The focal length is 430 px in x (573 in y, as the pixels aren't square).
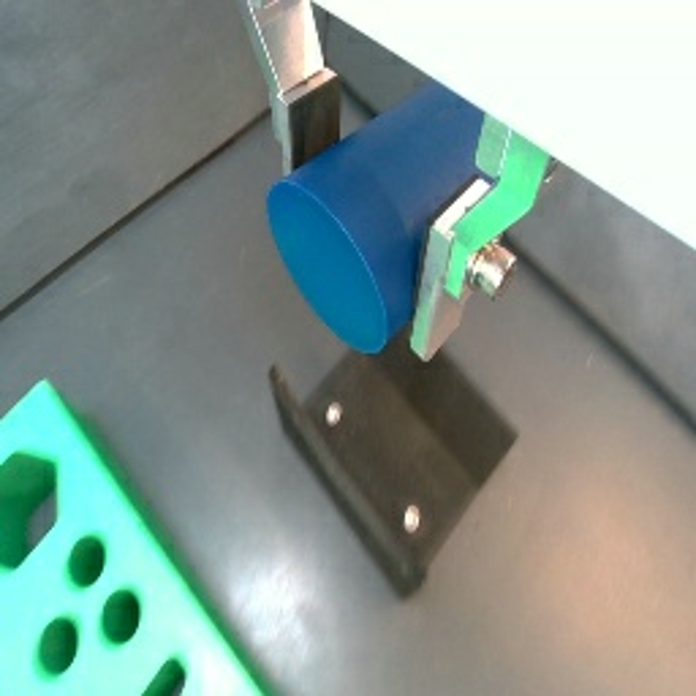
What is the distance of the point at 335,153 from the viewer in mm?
135

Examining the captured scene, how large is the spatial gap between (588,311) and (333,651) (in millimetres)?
271

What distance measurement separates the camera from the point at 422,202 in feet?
0.43

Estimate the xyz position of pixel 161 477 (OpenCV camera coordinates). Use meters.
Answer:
(-0.126, 0.067, 0.299)

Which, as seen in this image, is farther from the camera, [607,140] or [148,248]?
[148,248]

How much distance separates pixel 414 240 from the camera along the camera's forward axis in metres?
0.13

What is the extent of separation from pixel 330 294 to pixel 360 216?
0.03 m

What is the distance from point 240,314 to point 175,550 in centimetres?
14.2

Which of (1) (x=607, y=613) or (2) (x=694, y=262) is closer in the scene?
(1) (x=607, y=613)

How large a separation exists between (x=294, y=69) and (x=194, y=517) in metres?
0.23

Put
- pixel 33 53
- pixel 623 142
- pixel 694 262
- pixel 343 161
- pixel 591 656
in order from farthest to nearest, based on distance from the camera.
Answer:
1. pixel 33 53
2. pixel 694 262
3. pixel 591 656
4. pixel 343 161
5. pixel 623 142

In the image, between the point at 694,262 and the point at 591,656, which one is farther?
the point at 694,262

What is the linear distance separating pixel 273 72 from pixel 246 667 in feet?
0.70

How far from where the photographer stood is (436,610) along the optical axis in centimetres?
26.9

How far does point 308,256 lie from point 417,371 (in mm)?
179

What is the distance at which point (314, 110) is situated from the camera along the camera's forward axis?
0.458ft

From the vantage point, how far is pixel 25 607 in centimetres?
22.4

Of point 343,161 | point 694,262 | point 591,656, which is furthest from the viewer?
point 694,262

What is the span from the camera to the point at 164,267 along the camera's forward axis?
1.188ft

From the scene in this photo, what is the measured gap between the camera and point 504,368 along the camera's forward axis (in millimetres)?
330

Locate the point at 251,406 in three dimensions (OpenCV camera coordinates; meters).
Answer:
(-0.066, 0.031, 0.318)

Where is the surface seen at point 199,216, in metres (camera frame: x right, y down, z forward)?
(-0.126, -0.091, 0.382)

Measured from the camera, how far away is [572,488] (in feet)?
0.97
